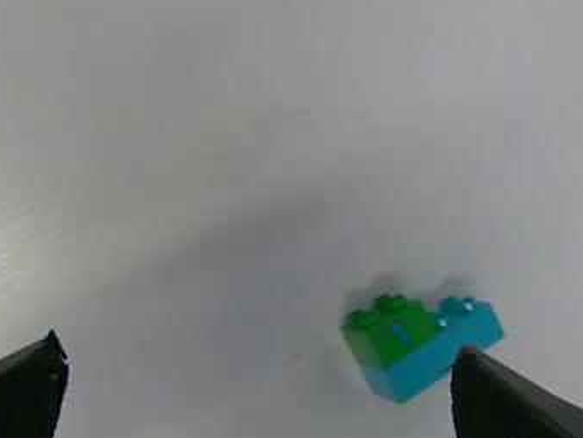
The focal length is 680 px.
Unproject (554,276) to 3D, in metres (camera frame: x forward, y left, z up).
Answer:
(0.369, -0.144, -0.032)

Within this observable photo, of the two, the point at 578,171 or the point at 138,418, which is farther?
the point at 578,171

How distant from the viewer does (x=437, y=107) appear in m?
0.355

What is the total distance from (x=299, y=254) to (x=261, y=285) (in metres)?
0.024

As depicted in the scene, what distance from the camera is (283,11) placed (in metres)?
0.335

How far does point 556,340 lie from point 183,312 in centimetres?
20.4

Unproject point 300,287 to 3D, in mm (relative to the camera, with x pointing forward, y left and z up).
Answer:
(326, -5, -33)

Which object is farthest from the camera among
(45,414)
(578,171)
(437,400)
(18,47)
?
(578,171)

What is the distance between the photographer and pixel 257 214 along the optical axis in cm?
32.3

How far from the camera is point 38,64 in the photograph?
29.9cm

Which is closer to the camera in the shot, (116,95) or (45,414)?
(45,414)

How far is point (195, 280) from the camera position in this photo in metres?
0.311

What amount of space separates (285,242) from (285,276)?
1.7 cm

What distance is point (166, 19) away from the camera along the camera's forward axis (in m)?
0.317

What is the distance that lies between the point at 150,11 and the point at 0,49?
2.68 inches

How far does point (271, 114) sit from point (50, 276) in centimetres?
12.7

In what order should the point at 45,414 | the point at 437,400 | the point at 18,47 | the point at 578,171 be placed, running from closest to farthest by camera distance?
the point at 45,414 → the point at 18,47 → the point at 437,400 → the point at 578,171

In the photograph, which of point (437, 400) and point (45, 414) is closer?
point (45, 414)

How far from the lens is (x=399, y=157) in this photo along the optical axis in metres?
0.347

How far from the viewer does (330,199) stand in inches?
13.15

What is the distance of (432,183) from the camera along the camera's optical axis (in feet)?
1.152

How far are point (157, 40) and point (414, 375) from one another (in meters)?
0.194

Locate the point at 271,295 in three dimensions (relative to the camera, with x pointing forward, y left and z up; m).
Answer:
(0.321, 0.009, -0.037)
